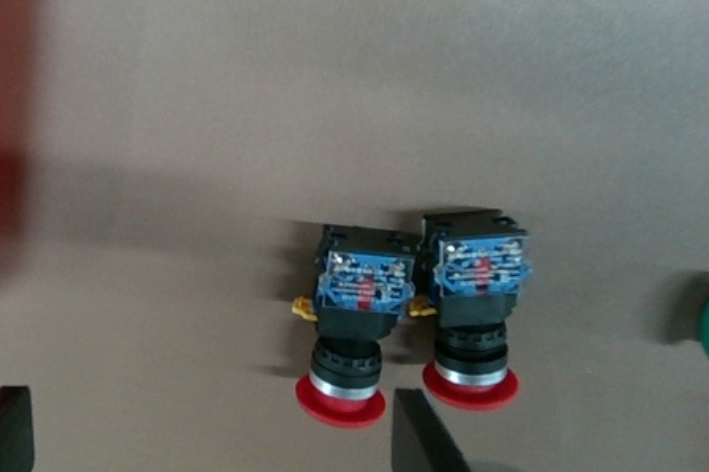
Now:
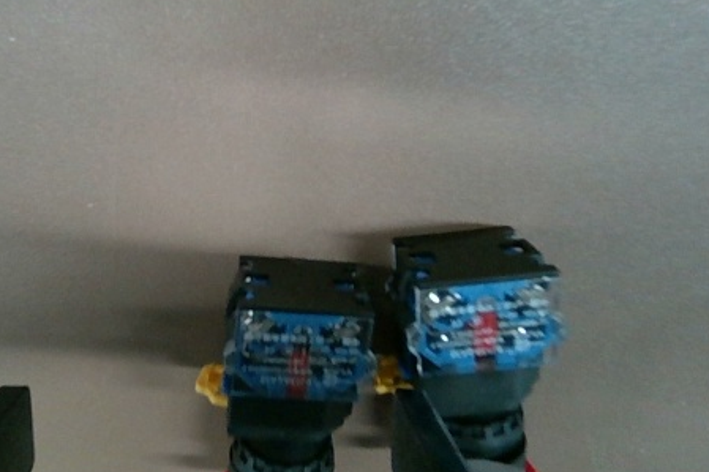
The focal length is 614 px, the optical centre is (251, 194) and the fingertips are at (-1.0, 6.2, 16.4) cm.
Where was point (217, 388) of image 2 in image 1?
[308, 309]
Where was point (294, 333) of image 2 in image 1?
[365, 267]
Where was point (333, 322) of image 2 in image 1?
[389, 261]
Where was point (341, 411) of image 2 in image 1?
[390, 321]
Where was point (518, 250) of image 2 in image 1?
[504, 222]
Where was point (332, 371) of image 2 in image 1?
[387, 293]
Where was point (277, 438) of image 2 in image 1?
[349, 338]
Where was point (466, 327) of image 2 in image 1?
[471, 266]
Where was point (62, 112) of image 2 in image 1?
[217, 105]
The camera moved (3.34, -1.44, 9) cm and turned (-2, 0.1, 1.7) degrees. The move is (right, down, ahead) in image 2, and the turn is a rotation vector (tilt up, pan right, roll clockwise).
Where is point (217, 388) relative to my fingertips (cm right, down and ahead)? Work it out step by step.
In image 1: (308, 309)
Lens distortion: small
With the camera's turn undone = (308, 309) rotated by (2, -0.1, -1.7) degrees = (310, 285)
Parallax in y = 285 − 388 = -103 px
Pixels from centre = 285 − 194 = 91 px
Depth = (focal length × move down − pixels from centre × move ahead) ÷ parallax = (614 × (-1.44) − 91 × 9) ÷ (-103) = (-884.16 − 819) ÷ (-103) = -1703.16 ÷ (-103) = 16.5 cm
Right of the camera = (x − centre x) × depth ÷ focal length = (217 − 251) × 16.5 ÷ 614 = -0.9 cm
Down from the camera = (y − centre y) × depth ÷ focal length = (388 − 194) × 16.5 ÷ 614 = 5.2 cm
From the fingertips = (right, down, depth) − fingertips = (-0.9, 5.2, 16.5) − (-1.0, 6.2, 16.4) = (0.1, -1.0, 0.1) cm
If I closed now, would that point be between the fingertips? yes
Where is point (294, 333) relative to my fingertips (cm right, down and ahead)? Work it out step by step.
In image 1: (365, 267)
Lens distortion: small
With the camera's turn undone = (365, 267) rotated by (2, -0.1, -1.7) degrees = (365, 242)
Parallax in y = 242 − 333 = -91 px
Pixels from centre = 242 − 194 = 48 px
Depth = (focal length × move down − pixels from centre × move ahead) ÷ parallax = (614 × (-1.44) − 48 × 9) ÷ (-91) = (-884.16 − 432) ÷ (-91) = -1316.16 ÷ (-91) = 14.5 cm
Right of the camera = (x − centre x) × depth ÷ focal length = (294 − 251) × 14.5 ÷ 614 = 1.0 cm
Down from the camera = (y − centre y) × depth ÷ focal length = (333 − 194) × 14.5 ÷ 614 = 3.3 cm
From the fingertips = (right, down, depth) − fingertips = (1.0, 3.3, 14.5) − (-1.0, 6.2, 16.4) = (2.0, -2.9, -1.9) cm
If I closed now, would that point be between the fingertips? no
